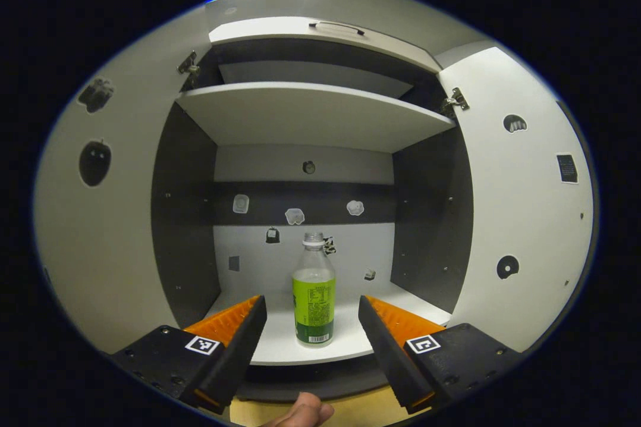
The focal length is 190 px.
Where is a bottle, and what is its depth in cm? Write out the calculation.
Pixel: (314, 271)
Endpoints: (292, 289), (335, 289)
Size in pixels = 335 - 292 = 43 px
True size ~ 5.2 cm
Distance = focal length * true size / size in pixels = 190 * 5.2 / 43 = 23.0 cm
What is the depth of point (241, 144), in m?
0.410
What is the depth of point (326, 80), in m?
0.349
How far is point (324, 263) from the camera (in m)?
0.225
